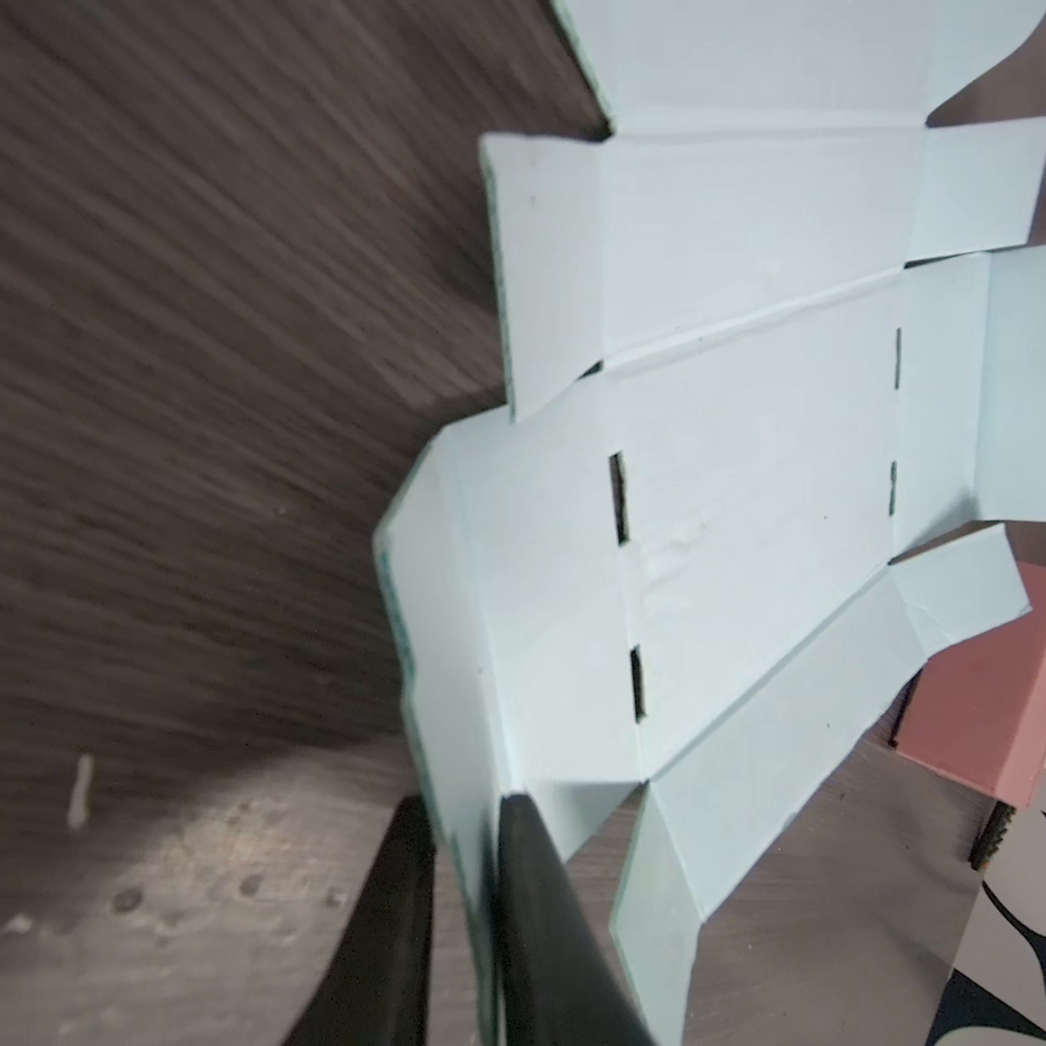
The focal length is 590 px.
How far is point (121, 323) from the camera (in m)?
0.07
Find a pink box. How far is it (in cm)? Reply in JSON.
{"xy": [983, 713], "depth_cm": 28.1}
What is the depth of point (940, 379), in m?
0.22
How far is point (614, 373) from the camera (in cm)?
11.6
